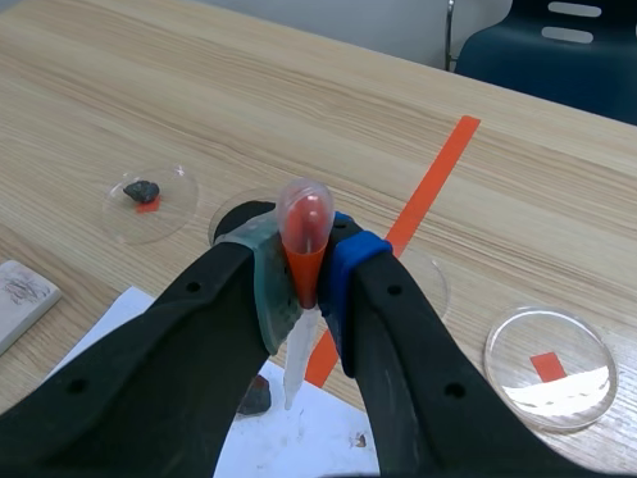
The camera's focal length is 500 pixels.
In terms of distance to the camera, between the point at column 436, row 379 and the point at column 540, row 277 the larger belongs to the point at column 540, row 277.
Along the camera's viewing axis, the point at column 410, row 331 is 77 millimeters out.
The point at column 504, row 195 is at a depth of 449 millimeters.
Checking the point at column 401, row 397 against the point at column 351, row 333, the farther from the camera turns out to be the point at column 351, row 333.
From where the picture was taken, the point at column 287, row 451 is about 341 millimeters away.
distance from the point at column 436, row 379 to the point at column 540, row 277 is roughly 369 millimeters
